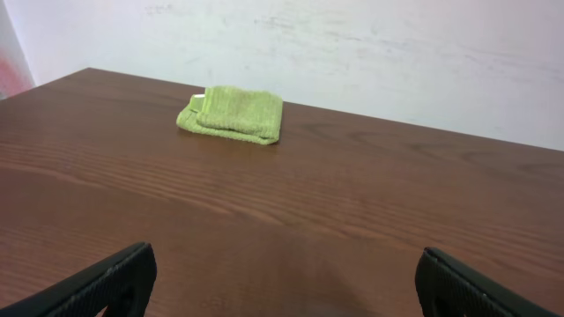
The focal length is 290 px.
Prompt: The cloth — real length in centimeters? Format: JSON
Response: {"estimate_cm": 16.1}

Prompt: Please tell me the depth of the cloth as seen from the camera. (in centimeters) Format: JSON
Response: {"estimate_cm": 48.3}

